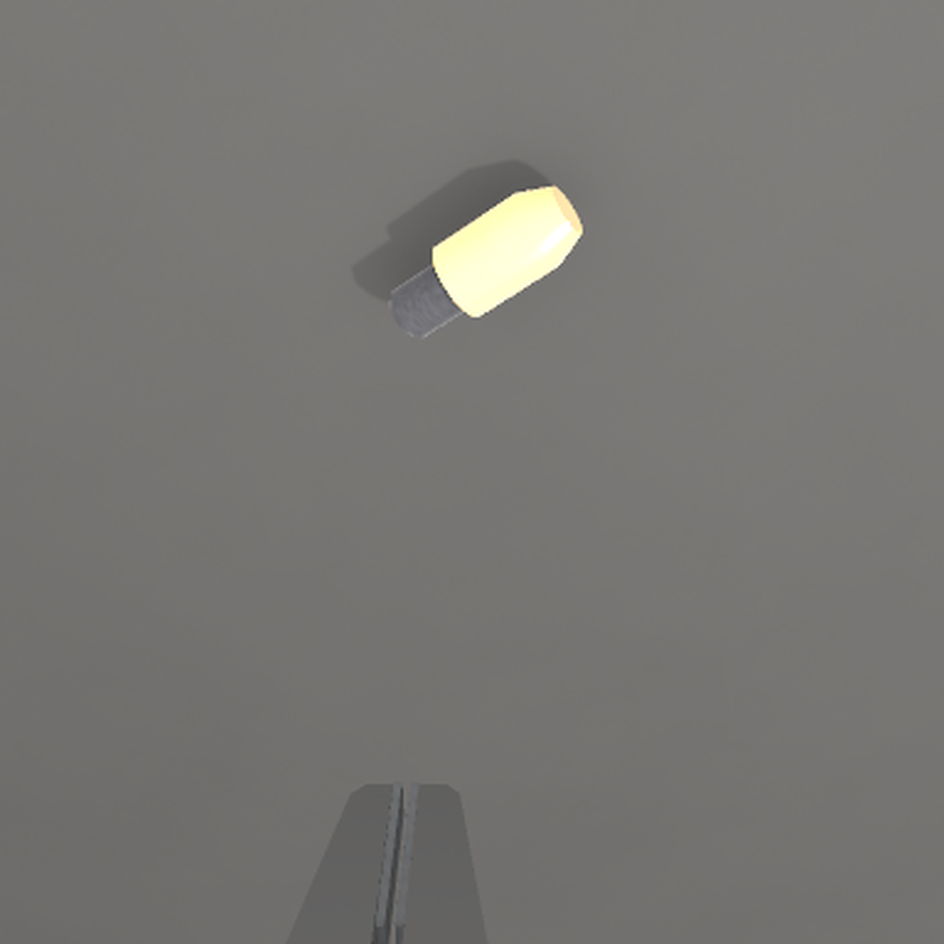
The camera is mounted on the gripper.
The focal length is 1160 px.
Q1. What forward distance along the approach axis separates the fingertips from the plug, in m?
A1. About 0.129m

Q2. I want to point straight at the plug. In my camera view, up or down?
A2. Up

Q3. gripper to the point at [696, 141] move?? left right up down fwd back
In m, please.
A3. Right by 0.045m, up by 0.031m, forward by 0.142m

Q4. Where is the plug left-right relative to the gripper fingers, and how far, in m?
A4. Right by 0.005m

Q5. Estimate the straight-line distance from the gripper tips to the point at [937, 92]. In m, please.
A5. About 0.171m

